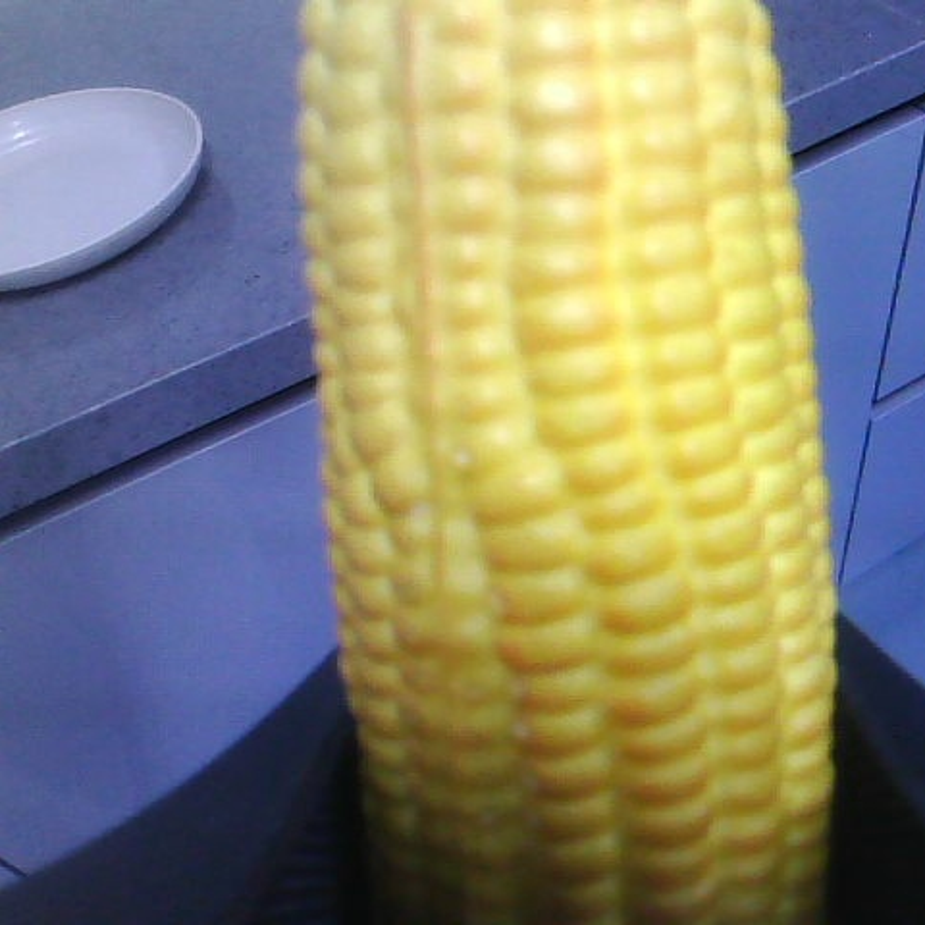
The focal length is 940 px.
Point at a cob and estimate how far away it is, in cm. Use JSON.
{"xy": [579, 505], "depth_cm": 7.7}
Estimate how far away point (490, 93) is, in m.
0.073
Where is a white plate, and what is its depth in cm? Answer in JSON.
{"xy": [99, 164], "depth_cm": 64.9}
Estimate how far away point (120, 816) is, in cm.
70.6
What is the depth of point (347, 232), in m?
0.079
